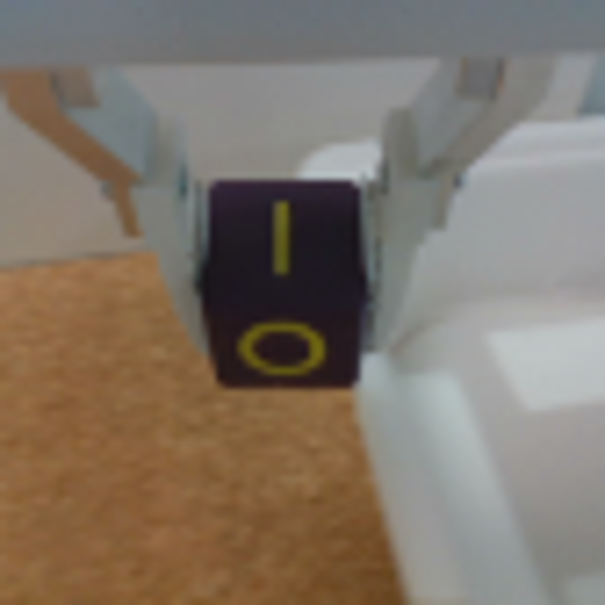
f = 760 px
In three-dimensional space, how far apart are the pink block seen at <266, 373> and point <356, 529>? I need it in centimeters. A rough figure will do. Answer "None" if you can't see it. None
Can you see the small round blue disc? No
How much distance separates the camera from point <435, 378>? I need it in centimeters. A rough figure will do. Around 38 cm.
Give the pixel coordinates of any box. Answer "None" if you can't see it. <507, 450>
